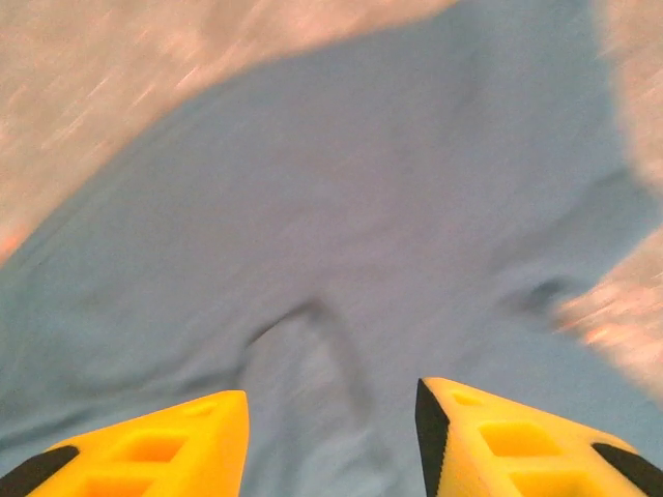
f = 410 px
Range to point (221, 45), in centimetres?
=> 20.2 centimetres.
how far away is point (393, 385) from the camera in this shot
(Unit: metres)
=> 0.229 metres.
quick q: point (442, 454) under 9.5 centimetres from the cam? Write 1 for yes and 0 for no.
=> 1
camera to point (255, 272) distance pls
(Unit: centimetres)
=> 21.4 centimetres.
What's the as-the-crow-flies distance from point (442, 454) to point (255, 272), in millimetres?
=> 153 millimetres.
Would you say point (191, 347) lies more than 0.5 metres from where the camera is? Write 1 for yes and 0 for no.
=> 0
